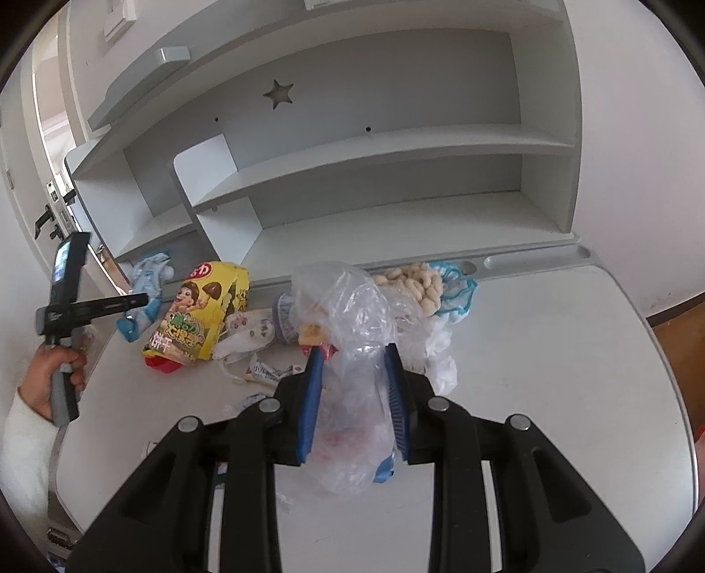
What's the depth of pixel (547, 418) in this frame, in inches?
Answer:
roughly 5.6 in
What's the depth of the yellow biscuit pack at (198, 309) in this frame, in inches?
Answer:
roughly 10.4 in
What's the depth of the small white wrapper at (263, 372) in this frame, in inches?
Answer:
roughly 8.9 in
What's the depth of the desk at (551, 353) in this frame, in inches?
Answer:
roughly 7.0 in
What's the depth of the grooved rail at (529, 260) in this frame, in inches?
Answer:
roughly 10.3 in
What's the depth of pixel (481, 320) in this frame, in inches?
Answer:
roughly 8.8 in
